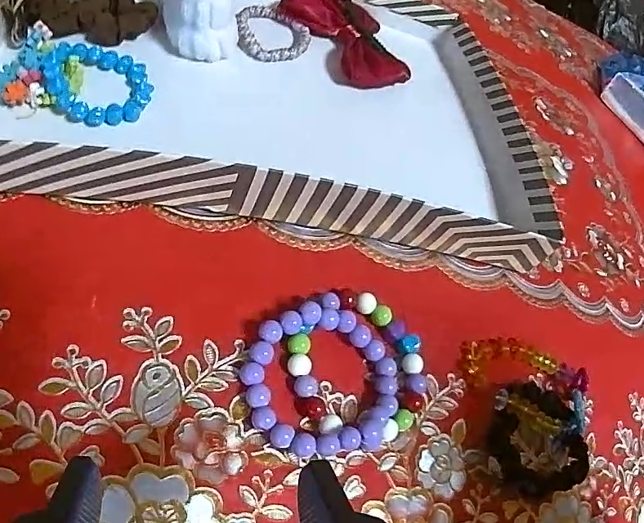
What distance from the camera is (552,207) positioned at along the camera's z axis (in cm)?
27.2

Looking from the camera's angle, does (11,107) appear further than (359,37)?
No

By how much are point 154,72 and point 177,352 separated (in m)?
0.17

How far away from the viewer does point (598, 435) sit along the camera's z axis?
0.842 feet

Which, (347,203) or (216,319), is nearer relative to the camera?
(216,319)

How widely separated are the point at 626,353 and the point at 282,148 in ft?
0.87

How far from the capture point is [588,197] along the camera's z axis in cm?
38.0

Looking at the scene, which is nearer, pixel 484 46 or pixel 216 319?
pixel 216 319

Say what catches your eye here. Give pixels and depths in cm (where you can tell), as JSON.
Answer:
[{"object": "brown scrunchie", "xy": [90, 7], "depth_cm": 25.3}, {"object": "black scrunchie", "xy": [539, 440], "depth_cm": 23.5}, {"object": "purple bead bracelet", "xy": [319, 383]}, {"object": "striped tray", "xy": [122, 179], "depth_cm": 19.9}, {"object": "blue bead bracelet", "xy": [106, 85]}, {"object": "white scrunchie", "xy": [196, 11], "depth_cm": 25.2}]

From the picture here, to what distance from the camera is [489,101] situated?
0.34m

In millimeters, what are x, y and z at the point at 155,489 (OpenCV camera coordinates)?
(-58, 81, 159)

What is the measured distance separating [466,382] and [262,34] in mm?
250

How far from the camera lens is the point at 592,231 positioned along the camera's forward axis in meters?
0.36

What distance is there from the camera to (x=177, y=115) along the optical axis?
25.4 centimetres

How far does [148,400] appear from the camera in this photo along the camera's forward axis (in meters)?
0.17

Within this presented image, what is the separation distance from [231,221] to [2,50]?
0.18 m

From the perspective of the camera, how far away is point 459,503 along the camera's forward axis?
202mm

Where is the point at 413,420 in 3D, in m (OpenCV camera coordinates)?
(0.042, 0.068, 0.213)
